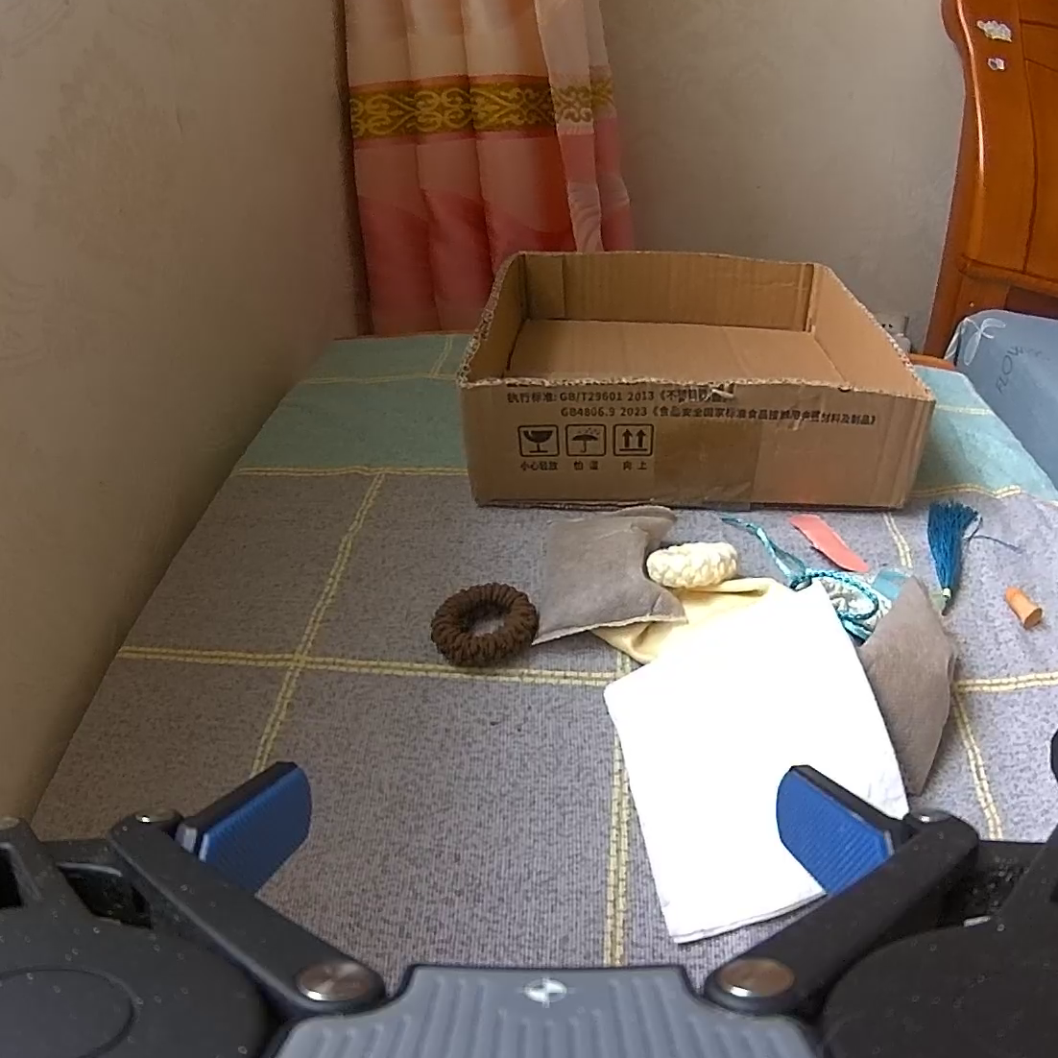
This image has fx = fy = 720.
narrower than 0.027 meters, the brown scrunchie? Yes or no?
no
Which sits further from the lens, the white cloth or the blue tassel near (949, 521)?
Looks like the blue tassel.
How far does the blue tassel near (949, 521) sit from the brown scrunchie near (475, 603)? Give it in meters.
approx 0.274 meters
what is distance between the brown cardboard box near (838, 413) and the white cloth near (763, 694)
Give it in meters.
approx 0.172 meters
